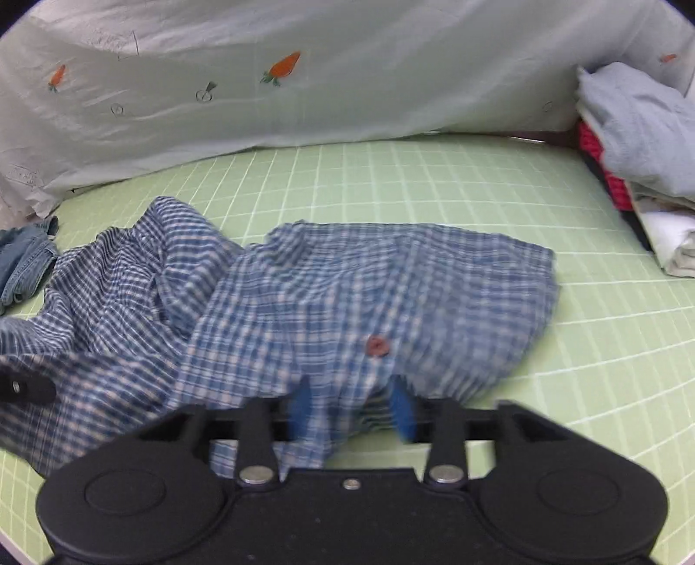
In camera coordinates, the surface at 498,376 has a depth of 20 centimeters.
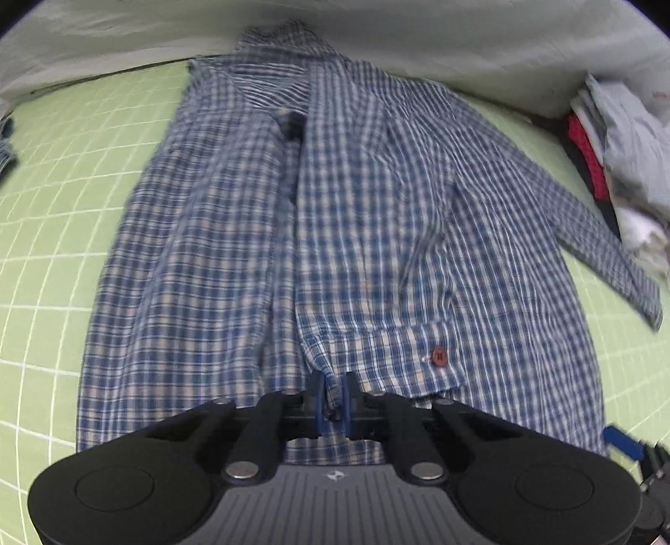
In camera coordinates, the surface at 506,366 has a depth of 20 centimeters.
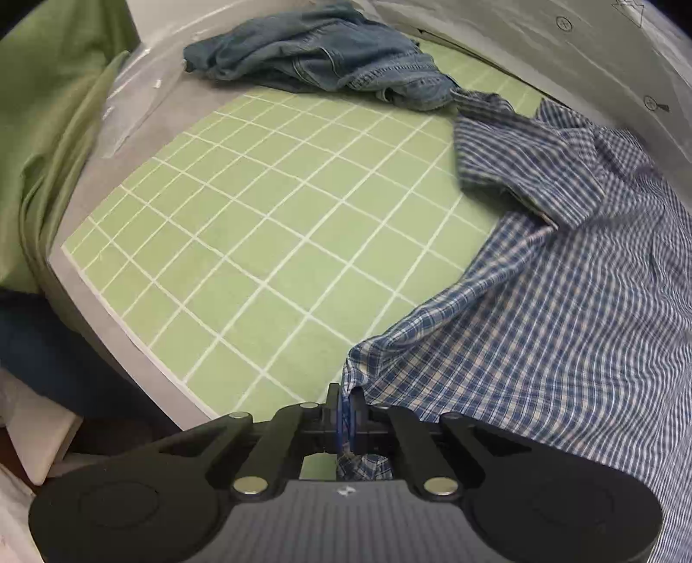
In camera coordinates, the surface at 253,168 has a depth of 27 centimeters.
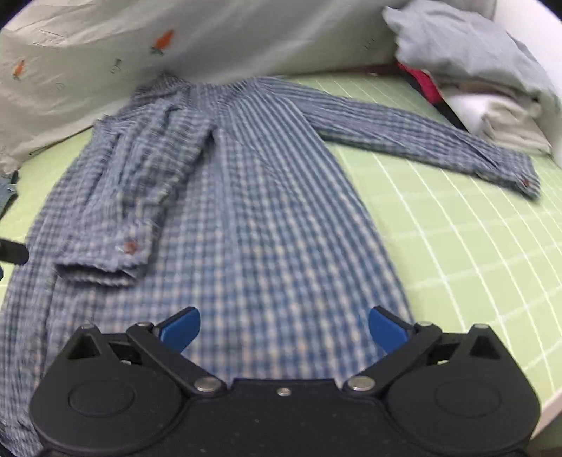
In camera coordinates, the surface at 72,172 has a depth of 28 centimeters.
